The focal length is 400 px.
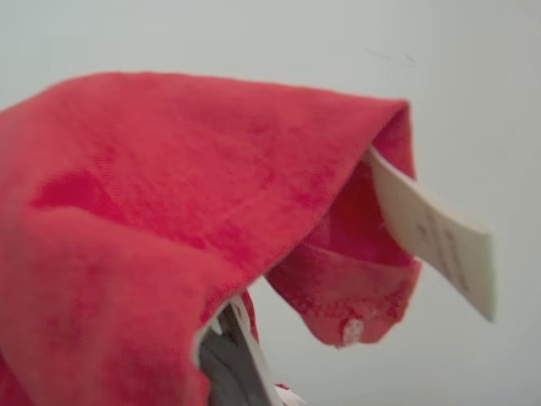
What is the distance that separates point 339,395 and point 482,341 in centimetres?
27.6

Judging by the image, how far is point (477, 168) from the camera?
2.249ft

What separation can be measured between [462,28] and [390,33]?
0.112m

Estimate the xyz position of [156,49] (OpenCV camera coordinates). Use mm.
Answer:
(-144, -193, 503)

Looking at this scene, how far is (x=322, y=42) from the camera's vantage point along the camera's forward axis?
575 mm

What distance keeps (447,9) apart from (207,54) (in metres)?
0.346

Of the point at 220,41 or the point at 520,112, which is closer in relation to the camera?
the point at 220,41

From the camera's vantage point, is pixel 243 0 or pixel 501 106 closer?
pixel 243 0

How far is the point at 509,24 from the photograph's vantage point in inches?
26.06

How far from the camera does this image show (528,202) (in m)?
0.727

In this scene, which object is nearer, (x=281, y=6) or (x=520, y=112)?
(x=281, y=6)

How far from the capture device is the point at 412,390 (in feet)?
2.326

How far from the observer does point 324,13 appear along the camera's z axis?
569 millimetres

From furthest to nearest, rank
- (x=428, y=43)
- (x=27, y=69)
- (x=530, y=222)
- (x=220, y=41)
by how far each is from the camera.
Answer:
1. (x=530, y=222)
2. (x=428, y=43)
3. (x=220, y=41)
4. (x=27, y=69)

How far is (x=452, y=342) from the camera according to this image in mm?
720

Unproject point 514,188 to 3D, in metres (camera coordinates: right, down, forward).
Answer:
(0.384, -0.020, 0.715)

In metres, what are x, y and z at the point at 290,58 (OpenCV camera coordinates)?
(0.021, -0.190, 0.563)

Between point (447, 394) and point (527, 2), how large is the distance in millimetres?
635

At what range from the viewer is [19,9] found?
1.451 ft

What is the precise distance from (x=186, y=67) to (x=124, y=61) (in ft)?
0.257

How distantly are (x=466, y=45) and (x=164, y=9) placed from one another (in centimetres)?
42.8

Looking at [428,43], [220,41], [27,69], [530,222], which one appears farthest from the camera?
[530,222]

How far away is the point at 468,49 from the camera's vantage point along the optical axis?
64.6cm
